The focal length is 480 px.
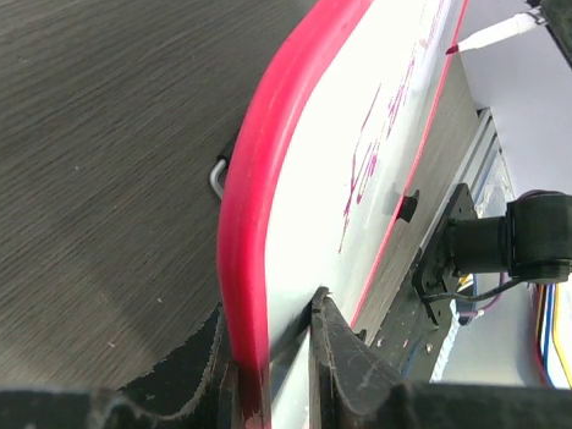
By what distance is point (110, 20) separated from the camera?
249mm

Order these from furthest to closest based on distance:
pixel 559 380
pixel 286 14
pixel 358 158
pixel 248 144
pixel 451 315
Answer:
pixel 559 380 > pixel 451 315 > pixel 286 14 > pixel 358 158 > pixel 248 144

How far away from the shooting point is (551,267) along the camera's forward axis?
45.8 cm

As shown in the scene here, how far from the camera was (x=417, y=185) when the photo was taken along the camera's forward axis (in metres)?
0.526

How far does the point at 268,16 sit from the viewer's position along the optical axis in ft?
1.157

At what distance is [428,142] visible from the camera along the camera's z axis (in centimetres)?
56.4

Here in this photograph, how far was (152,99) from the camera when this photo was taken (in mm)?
262

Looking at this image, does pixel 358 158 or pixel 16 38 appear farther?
pixel 16 38

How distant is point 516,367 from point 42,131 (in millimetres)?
749

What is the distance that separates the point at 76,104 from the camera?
0.747 feet

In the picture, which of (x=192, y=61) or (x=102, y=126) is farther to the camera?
(x=192, y=61)

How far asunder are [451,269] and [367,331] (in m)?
0.176

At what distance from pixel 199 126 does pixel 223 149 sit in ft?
0.070

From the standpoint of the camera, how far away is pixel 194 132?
28.4cm

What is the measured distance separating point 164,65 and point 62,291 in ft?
0.447

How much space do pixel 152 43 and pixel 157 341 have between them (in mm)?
161

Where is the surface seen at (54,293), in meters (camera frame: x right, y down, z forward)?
(-0.102, 0.035, 0.207)

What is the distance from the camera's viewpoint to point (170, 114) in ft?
0.891

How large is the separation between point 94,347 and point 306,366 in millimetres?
108

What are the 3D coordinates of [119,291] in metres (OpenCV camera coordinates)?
(-0.081, 0.038, 0.231)

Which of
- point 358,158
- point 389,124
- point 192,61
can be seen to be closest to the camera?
point 358,158

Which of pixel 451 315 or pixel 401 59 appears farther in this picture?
pixel 451 315

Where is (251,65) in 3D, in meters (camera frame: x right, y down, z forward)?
(-0.024, -0.100, 0.331)
